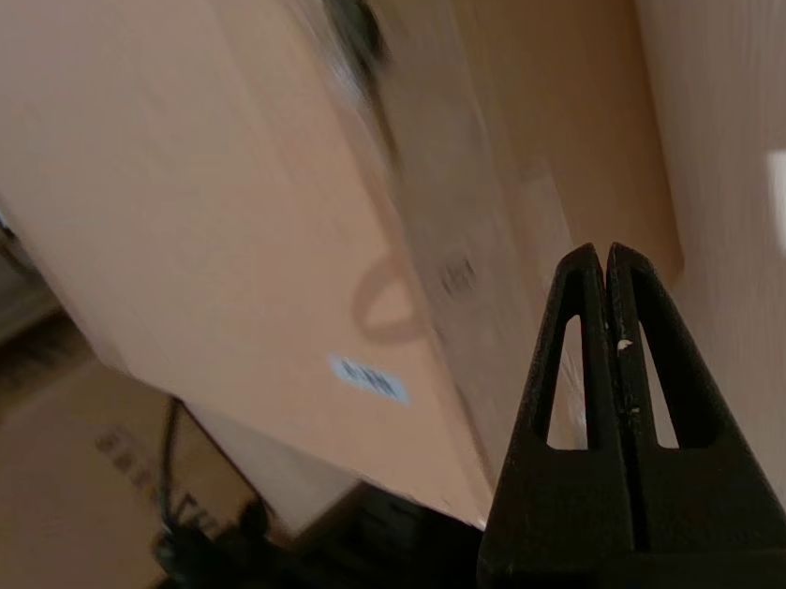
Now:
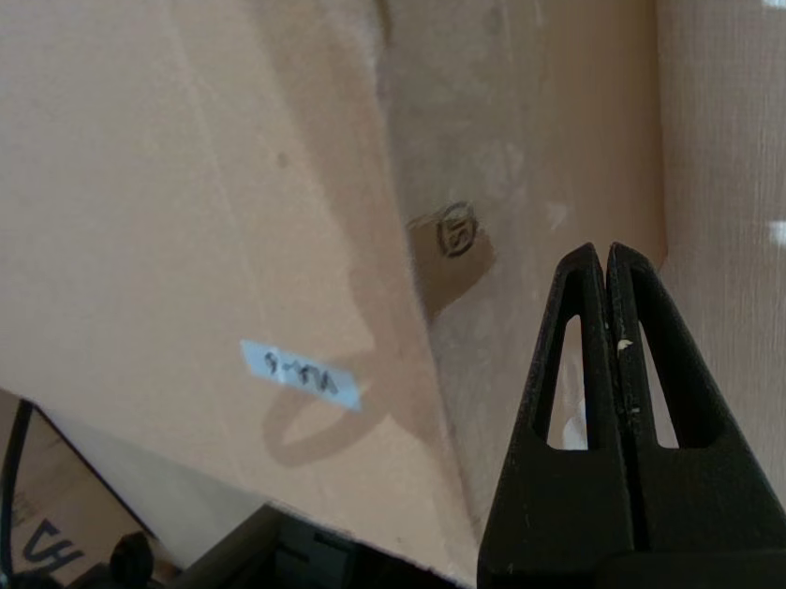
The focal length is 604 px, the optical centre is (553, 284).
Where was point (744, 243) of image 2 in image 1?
[723, 261]
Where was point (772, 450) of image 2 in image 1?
[771, 438]
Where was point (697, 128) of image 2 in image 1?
[673, 168]
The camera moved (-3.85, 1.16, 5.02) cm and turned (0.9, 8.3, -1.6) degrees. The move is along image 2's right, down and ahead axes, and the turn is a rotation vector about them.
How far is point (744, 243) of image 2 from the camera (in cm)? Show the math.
In image 1: (723, 261)
Lens distortion: small
Without the rotation = (723, 261) rotated by (-0.9, -8.3, 1.6) degrees = (632, 274)
Parallax in x = 632 - 744 = -112 px
Pixels from centre = 632 - 553 = 79 px
Depth = (focal length * move right - pixels from centre * move ahead) / parallax = (604 * (-3.85) - 79 * 5.02) / (-112) = (-2325.4 - 396.58) / (-112) = -2721.98 / (-112) = 24.3 cm
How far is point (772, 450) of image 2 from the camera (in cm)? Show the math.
In image 1: (771, 438)
Lens distortion: small
Without the rotation = (771, 438) rotated by (-0.9, -8.3, 1.6) degrees = (673, 446)
Parallax in x = 673 - 772 = -99 px
Pixels from centre = 673 - 553 = 120 px
Depth = (focal length * move right - pixels from centre * move ahead) / parallax = (604 * (-3.85) - 120 * 5.02) / (-99) = (-2325.4 - 602.4) / (-99) = -2927.8 / (-99) = 29.6 cm
